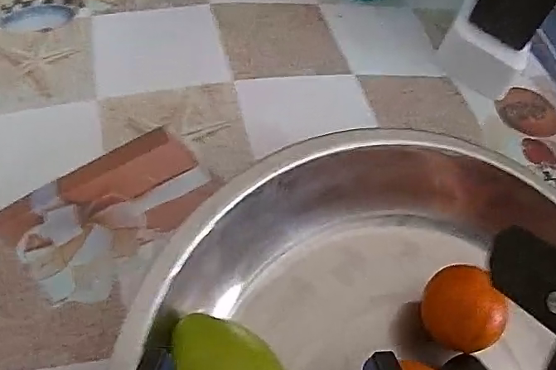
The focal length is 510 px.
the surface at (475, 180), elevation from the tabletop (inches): 1
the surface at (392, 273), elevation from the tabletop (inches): 0
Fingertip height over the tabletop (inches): 2
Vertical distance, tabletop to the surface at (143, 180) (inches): 0
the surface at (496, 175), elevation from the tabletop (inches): 1
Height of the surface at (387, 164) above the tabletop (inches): 1
